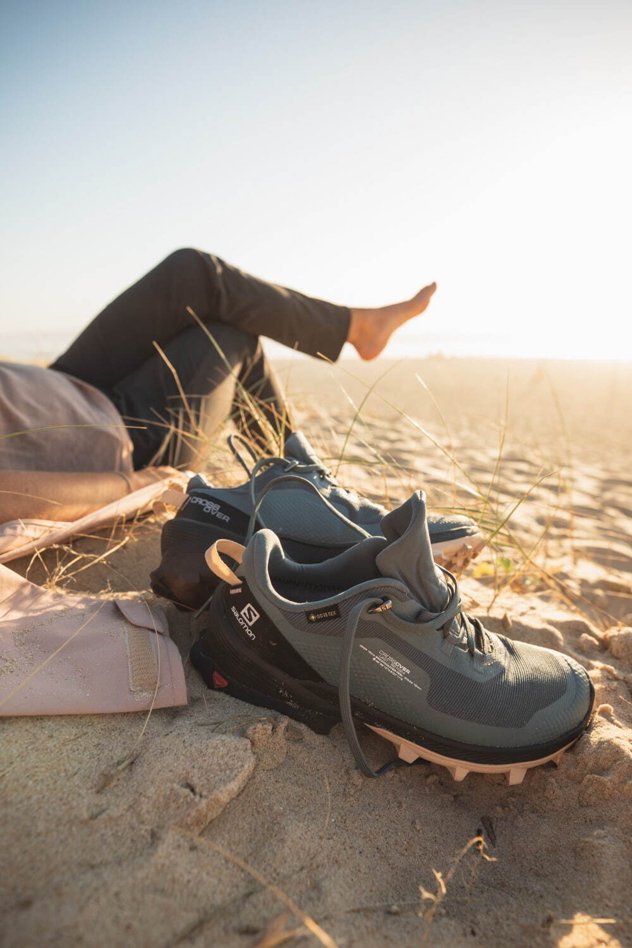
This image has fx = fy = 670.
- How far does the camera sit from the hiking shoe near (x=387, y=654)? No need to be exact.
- roughly 42 cm
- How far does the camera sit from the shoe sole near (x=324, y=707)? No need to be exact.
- roughly 44 cm
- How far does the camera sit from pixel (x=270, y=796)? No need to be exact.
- roughly 39 cm
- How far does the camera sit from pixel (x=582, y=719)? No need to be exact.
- roughly 43 cm
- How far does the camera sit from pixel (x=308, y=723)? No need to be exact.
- roughly 44 cm
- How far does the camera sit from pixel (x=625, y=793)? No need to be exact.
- roughly 41 cm
